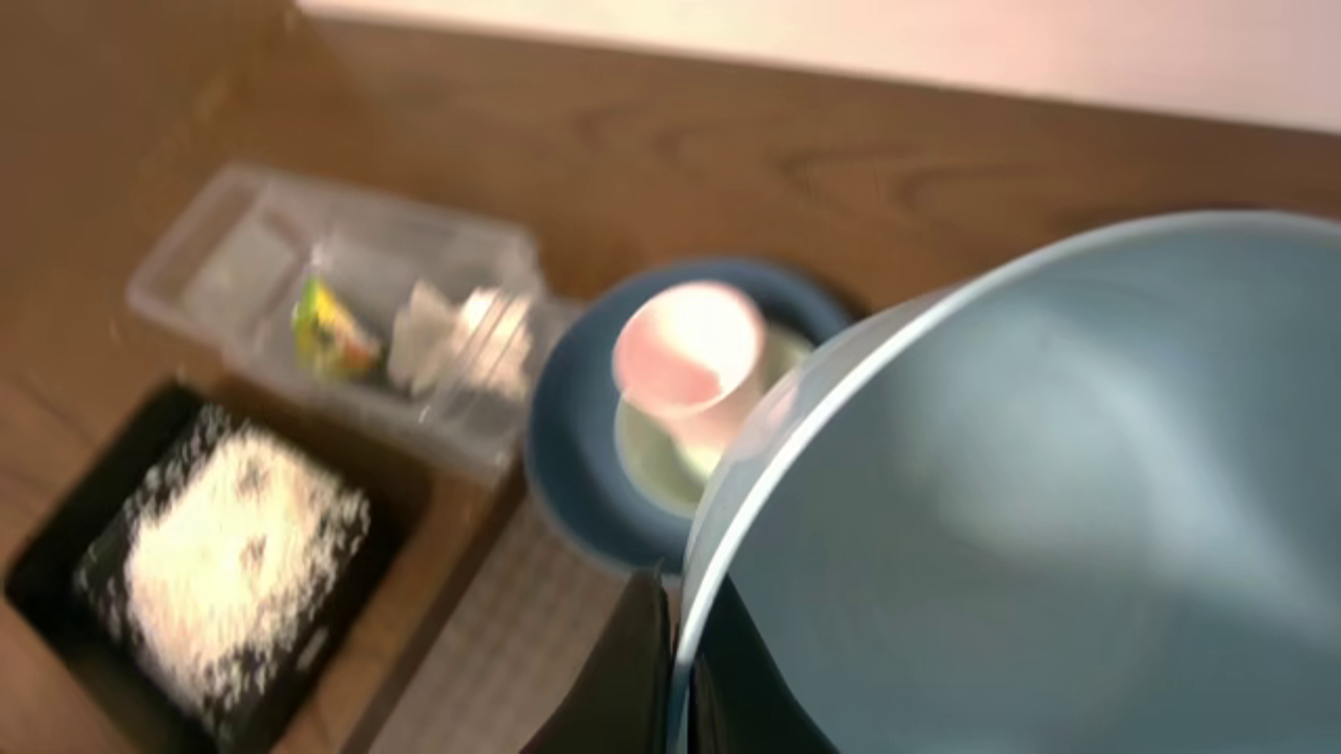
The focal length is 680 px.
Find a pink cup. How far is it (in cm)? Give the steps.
Location: (692, 338)
Endpoints: (648, 415), (754, 309)
Apparent size = √((754 − 648)² + (415 − 309)²) = 150 px
Physical size ≈ 7.8 cm
Distance = focal length × physical size ÷ apparent size = 680 × 7.8 ÷ 150 = 35.4 cm
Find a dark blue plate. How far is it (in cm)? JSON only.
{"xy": [631, 533], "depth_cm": 40.4}
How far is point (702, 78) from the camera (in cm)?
59.1
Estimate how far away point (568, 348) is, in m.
0.44
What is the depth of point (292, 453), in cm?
51.5
